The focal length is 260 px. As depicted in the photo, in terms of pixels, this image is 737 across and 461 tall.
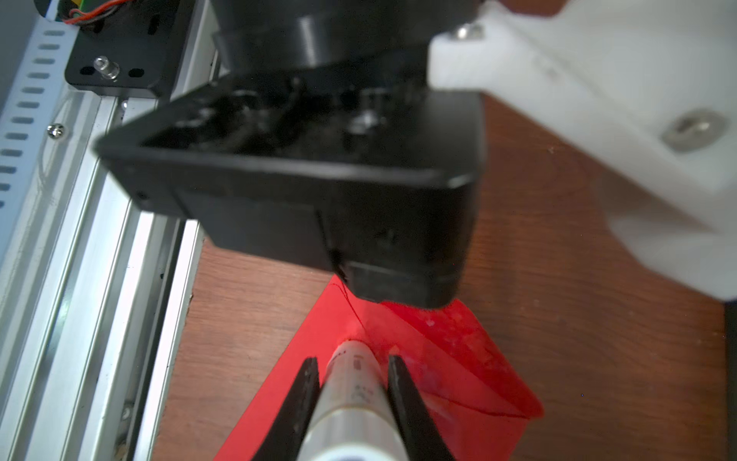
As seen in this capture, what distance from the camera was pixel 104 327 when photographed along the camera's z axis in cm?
15.2

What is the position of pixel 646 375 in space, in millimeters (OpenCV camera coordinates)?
(140, 67, 124)

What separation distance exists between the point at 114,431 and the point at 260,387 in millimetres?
88

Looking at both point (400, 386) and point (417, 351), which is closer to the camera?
point (400, 386)

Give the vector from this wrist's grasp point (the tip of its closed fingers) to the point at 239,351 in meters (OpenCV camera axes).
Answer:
(-0.064, 0.013, 0.045)

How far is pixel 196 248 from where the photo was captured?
0.518 ft

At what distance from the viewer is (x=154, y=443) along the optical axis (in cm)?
13.6

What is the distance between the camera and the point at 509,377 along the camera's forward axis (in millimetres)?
124

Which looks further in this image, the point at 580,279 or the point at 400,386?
the point at 580,279

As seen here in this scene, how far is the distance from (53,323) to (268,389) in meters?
0.14

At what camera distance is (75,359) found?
148 mm

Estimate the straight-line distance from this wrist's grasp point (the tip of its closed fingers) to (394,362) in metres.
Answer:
0.02

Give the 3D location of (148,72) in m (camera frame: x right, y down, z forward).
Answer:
(-0.131, -0.090, 0.163)

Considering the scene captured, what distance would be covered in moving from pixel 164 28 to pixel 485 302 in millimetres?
248

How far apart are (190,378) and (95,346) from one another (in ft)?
0.21

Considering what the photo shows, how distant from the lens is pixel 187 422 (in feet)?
0.44

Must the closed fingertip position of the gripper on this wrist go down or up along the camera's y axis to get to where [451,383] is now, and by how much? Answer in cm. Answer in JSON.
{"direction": "down", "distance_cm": 1.9}

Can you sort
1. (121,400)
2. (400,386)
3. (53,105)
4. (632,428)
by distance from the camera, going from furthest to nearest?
(53,105)
(121,400)
(632,428)
(400,386)

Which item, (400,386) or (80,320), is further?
(80,320)

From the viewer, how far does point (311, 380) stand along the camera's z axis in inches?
2.88

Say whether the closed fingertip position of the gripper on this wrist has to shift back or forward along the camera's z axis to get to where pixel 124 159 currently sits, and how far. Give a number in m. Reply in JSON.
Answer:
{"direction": "back", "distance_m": 0.047}

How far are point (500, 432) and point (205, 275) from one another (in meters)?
0.17

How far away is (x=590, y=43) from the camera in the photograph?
0.05m

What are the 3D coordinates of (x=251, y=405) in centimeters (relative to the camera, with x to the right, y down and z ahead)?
(-5.4, 8.6, 13.3)

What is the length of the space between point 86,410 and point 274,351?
0.11 meters

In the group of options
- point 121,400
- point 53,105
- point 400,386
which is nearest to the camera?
point 400,386

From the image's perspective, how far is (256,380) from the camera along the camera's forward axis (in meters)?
0.14
